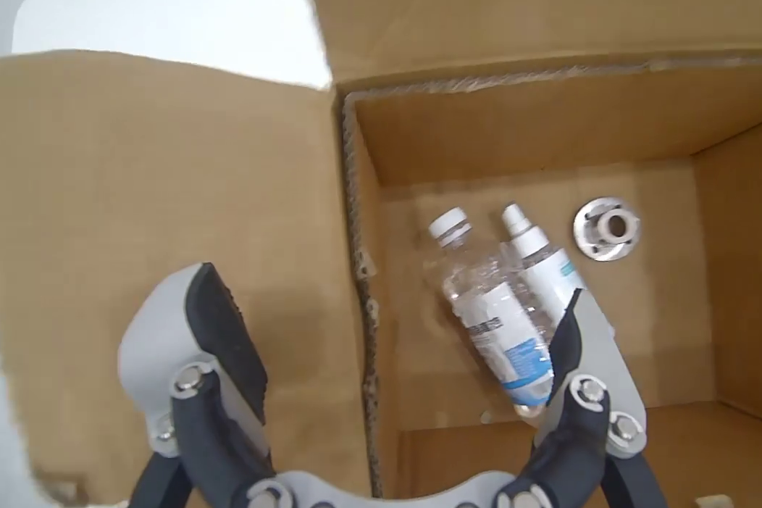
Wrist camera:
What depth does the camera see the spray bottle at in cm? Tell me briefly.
Depth: 28.2 cm.
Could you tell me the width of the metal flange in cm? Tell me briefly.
Around 5.9 cm, I'd say.
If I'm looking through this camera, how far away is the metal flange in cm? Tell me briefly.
Depth: 29.5 cm.
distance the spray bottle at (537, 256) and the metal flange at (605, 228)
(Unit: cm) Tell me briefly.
They're about 7.0 cm apart.
